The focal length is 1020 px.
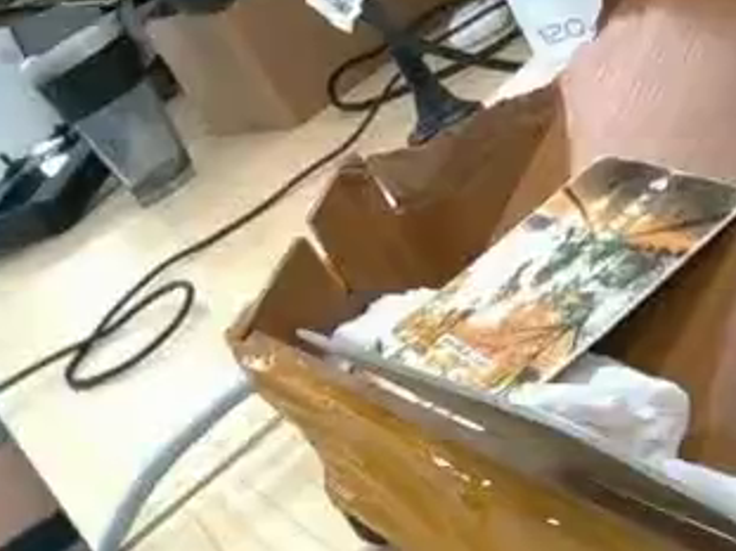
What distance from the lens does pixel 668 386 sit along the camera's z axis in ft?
0.543

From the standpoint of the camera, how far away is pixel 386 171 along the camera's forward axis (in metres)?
0.244

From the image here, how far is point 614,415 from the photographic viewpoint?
6.50 inches

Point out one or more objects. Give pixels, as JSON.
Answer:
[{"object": "card", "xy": [576, 268]}]

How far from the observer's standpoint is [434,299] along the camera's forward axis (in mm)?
217
